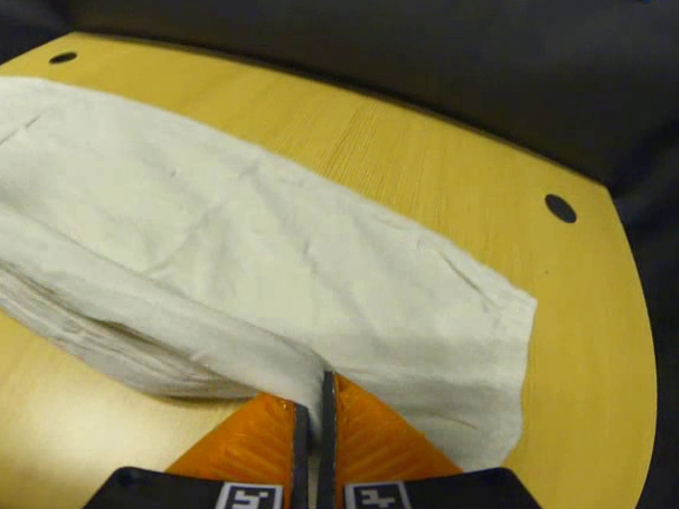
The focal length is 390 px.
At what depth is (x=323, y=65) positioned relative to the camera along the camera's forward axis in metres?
0.52

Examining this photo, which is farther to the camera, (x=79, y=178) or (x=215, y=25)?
(x=215, y=25)

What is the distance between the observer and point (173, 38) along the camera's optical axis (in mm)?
519

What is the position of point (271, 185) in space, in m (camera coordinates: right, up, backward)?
(-0.062, 0.072, -0.337)

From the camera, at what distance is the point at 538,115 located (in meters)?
0.49

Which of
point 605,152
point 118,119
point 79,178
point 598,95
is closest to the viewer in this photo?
point 79,178

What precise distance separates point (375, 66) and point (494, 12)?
8.10 inches

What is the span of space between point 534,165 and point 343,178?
1.107 feet

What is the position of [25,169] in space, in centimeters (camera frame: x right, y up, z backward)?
(-30.1, 8.6, -26.1)

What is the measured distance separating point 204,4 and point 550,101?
571 mm

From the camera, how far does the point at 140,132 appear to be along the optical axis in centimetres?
33.5

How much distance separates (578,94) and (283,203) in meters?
0.48

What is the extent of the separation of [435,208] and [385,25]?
0.31 m

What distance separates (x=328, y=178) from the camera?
411mm

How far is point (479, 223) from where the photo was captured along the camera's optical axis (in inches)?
16.40

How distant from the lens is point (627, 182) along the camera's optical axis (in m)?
0.53

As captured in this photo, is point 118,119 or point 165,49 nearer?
point 118,119

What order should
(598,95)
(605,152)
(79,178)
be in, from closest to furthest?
(79,178) → (598,95) → (605,152)

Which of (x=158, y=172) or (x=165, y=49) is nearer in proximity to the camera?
(x=158, y=172)

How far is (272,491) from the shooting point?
71 millimetres

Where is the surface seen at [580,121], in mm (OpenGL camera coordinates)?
(386, 225, -471)

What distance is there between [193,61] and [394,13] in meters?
0.34

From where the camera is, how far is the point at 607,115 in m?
0.44
